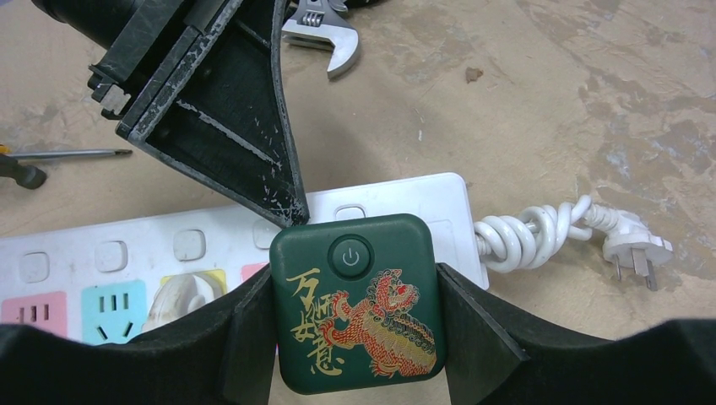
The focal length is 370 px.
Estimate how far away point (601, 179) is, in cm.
24.8
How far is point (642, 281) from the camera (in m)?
0.219
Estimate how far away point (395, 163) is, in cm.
26.6
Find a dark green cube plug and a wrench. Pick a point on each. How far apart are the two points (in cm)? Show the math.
Dark green cube plug: pixel (359, 333), depth ~ 11.9 cm
Wrench: pixel (325, 38), depth ~ 30.2 cm
Offset in the image plane ~ 18.4 cm
Depth offset = 30.2 - 11.9 = 18.3 cm
Straight-line distance = sqrt(offset in the image plane**2 + depth offset**2) = sqrt(18.4**2 + 18.3**2) = 26.0 cm
